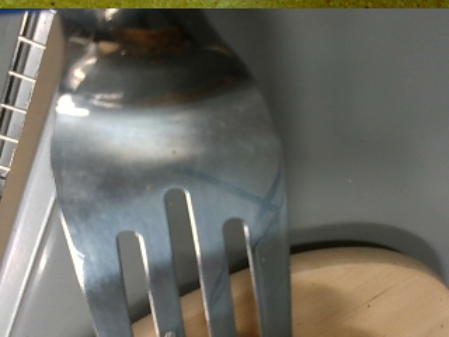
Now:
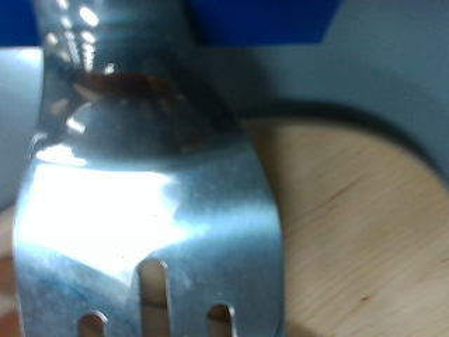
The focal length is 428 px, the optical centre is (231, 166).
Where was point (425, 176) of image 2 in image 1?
[431, 282]
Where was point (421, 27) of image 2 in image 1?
[431, 176]
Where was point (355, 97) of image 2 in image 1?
[382, 220]
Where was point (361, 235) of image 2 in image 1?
[386, 319]
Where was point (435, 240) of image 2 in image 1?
[434, 316]
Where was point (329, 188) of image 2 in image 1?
[367, 296]
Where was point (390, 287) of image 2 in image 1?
out of view
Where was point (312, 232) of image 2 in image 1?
[354, 320]
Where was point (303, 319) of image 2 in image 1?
out of view
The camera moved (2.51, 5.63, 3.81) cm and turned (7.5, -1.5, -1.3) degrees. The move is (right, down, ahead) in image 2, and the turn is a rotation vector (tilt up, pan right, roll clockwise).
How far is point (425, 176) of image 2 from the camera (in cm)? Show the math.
Match in image 1: (431, 282)
Lens distortion: small
With the camera's turn undone = (431, 282) rotated by (-7.5, 1.5, 1.3) degrees = (451, 352)
Disparity in y = 352 - 176 = 176 px
Pixels from centre = 352 - 166 = 186 px
Depth = (focal length × move down - pixels from centre × move ahead) / disparity = (428 × 5.63 - 186 × 3.81) / 176 = (2409.64 - 708.66) / 176 = 1700.98 / 176 = 9.7 cm
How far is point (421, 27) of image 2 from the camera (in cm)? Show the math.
Match in image 1: (431, 176)
Lens distortion: small
With the camera's turn undone = (431, 176) rotated by (-7.5, 1.5, 1.3) degrees = (447, 238)
Disparity in y = 238 - 27 = 211 px
Pixels from centre = 238 - 166 = 72 px
Depth = (focal length × move down - pixels from centre × move ahead) / disparity = (428 × 5.63 - 72 × 3.81) / 211 = (2409.64 - 274.32) / 211 = 2135.32 / 211 = 10.1 cm
